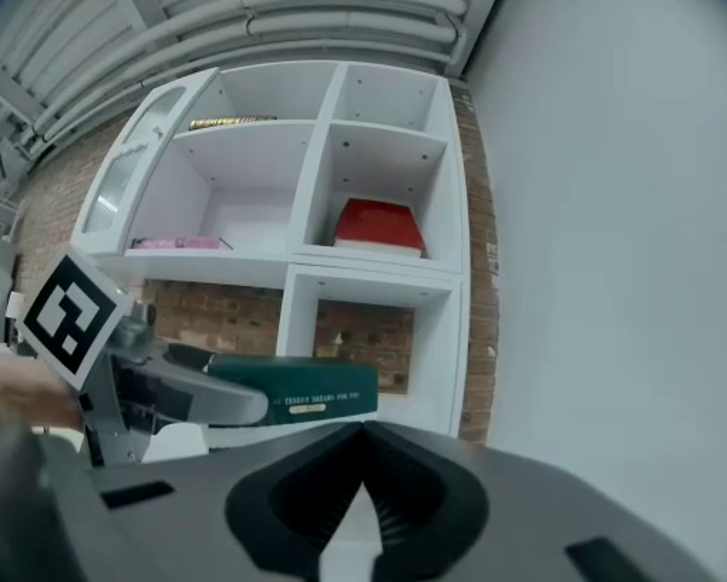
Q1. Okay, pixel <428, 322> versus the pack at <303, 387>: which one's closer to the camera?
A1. the pack at <303, 387>

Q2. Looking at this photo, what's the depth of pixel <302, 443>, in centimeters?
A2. about 7.1 cm

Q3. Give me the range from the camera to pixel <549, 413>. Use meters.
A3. about 0.386 m

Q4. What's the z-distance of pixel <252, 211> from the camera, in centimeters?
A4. about 60.8 cm

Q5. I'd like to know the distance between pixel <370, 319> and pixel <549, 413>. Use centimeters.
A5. about 55.5 cm

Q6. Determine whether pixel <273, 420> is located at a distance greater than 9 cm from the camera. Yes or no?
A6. yes

